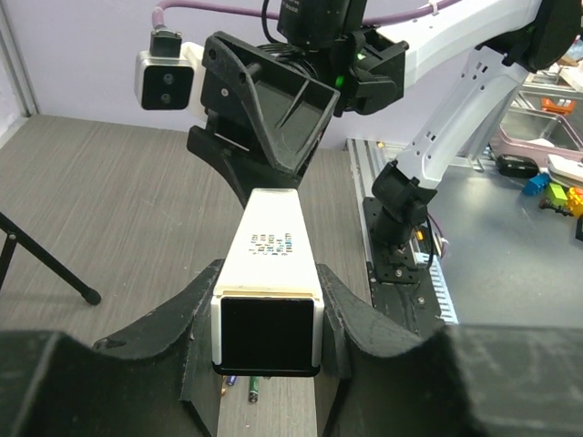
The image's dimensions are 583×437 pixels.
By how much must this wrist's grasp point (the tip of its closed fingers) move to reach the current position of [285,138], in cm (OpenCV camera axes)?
(0.6, -6.8, 9.6)

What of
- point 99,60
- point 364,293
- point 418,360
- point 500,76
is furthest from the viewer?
point 99,60

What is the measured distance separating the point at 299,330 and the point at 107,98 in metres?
0.894

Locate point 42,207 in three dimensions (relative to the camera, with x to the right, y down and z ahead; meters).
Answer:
(-0.428, -0.020, 0.652)

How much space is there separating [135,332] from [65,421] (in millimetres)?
37

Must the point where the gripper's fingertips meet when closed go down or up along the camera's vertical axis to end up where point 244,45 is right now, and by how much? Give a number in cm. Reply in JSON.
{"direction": "up", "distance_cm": 14.1}

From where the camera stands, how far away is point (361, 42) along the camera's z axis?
361 mm

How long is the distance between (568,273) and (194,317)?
81.1cm

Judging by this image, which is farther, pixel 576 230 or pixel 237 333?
pixel 576 230

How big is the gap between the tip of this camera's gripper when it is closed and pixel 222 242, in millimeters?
517

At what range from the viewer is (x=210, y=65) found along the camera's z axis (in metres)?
0.275

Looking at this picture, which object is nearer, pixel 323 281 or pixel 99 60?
pixel 323 281

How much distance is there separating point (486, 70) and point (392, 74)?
0.618 feet

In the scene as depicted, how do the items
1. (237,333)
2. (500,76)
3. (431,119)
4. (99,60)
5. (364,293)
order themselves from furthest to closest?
(99,60), (364,293), (431,119), (500,76), (237,333)

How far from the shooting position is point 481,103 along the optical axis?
518mm

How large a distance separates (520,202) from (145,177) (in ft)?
2.527

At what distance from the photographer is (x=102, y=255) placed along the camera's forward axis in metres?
0.601

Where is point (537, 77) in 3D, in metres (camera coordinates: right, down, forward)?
(0.806, -0.461, 1.317)

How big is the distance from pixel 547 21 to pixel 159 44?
41.4 cm

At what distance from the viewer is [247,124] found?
1.010ft

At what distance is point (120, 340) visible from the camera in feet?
0.232

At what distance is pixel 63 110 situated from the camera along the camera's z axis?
2.840ft

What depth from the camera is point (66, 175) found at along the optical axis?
716 millimetres

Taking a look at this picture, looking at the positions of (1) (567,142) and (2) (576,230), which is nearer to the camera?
(2) (576,230)

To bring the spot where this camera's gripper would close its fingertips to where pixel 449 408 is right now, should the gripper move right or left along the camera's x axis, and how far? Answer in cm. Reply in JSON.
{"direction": "right", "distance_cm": 2.6}

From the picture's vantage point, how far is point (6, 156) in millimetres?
731

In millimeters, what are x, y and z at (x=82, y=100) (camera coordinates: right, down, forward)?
(-464, -262, 848)
